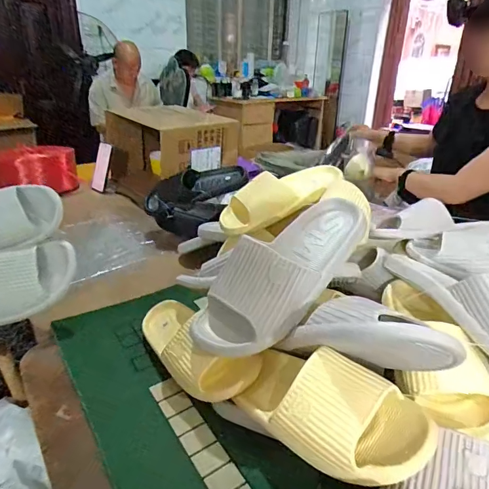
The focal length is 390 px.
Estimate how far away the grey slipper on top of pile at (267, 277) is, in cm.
51.3
